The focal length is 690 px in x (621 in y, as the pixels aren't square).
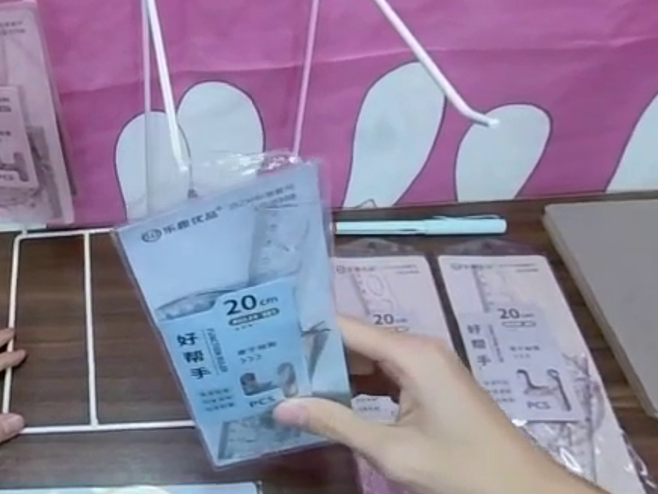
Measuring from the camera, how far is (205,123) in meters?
0.556

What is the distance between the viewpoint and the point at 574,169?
0.705 m

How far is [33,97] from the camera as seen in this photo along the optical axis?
44.5 cm

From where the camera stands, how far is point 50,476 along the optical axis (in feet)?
1.534

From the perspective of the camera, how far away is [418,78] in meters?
0.580

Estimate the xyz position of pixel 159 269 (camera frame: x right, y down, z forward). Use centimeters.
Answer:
(-6.9, 1.1, 29.0)

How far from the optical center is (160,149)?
0.559 meters

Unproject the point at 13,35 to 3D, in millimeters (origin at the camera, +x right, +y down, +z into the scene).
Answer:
(-191, -150, 405)

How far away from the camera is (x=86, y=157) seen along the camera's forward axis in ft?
1.787

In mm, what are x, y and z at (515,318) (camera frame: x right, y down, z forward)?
(134, 61, 618)

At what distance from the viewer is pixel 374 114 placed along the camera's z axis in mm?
602

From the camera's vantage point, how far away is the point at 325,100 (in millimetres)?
566
